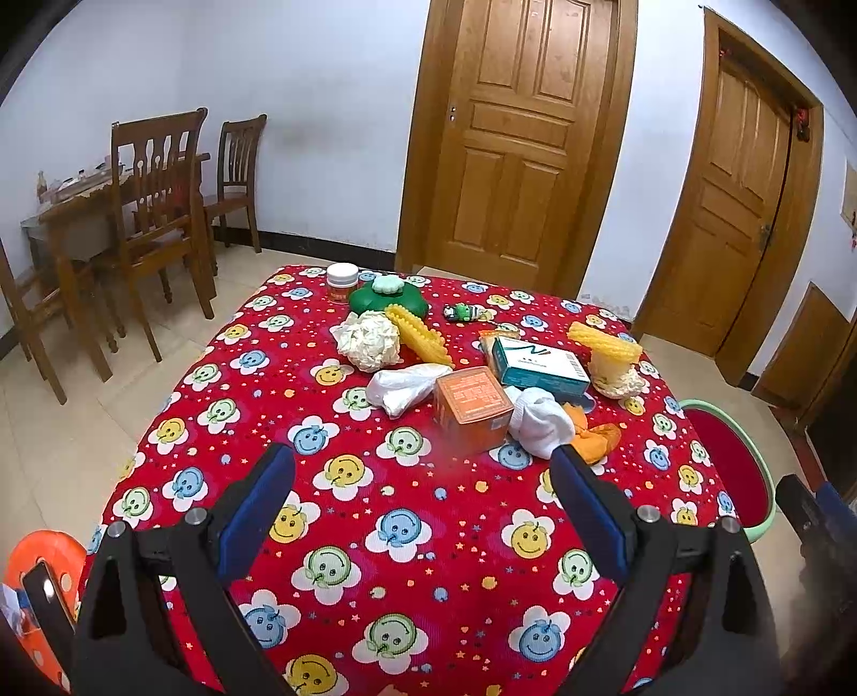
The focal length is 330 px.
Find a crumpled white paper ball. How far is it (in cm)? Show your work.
Position in the image: (368, 343)
Edge pixels: (337, 351), (398, 330)
Span in the image = √((398 - 337)² + (351 - 330)²) = 65 px
Actual span ≈ 5.8 cm
Depth = focal length · actual span / span in the image = 330 · 5.8 / 65 = 29.4 cm
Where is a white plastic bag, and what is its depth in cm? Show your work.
Position in the image: (402, 387)
Edge pixels: (372, 405), (433, 363)
Span in the image = √((433 - 372)² + (405 - 363)²) = 74 px
Actual span ≈ 6.4 cm
Depth = focal length · actual span / span in the image = 330 · 6.4 / 74 = 28.5 cm
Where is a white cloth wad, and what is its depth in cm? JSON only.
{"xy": [539, 421], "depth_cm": 21.7}
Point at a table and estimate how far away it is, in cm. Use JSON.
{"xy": [177, 429], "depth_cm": 21.6}
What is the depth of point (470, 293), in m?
0.47
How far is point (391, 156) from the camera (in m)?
1.43
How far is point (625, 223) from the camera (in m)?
1.25
